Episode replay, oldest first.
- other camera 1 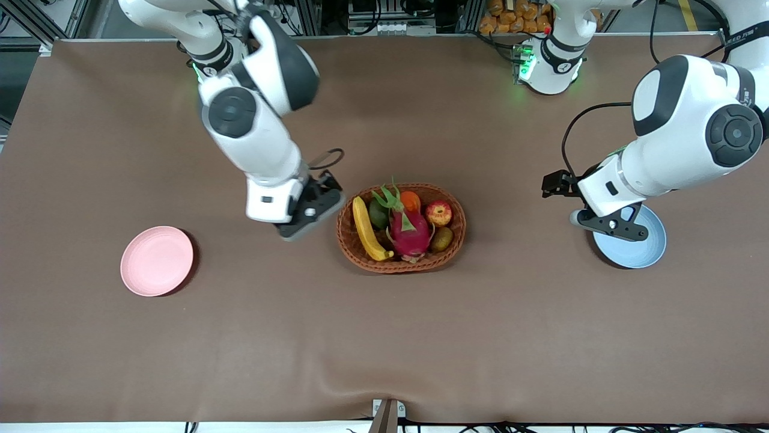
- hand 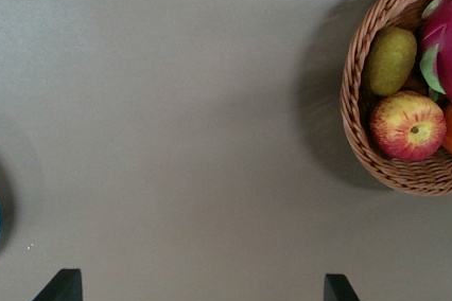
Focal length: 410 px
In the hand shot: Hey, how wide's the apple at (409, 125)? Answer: That'd be about 3.0 inches.
